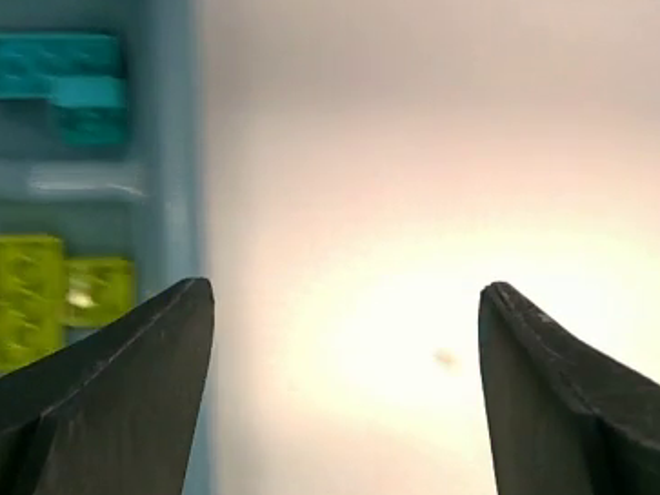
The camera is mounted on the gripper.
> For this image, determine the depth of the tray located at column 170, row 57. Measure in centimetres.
31.8 centimetres
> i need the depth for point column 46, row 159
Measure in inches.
14.9 inches
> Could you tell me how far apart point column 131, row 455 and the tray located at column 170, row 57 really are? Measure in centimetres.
24.7 centimetres
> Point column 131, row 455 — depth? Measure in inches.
4.1 inches
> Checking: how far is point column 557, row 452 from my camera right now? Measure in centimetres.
8.6 centimetres
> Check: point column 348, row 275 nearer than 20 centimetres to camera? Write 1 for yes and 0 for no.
0
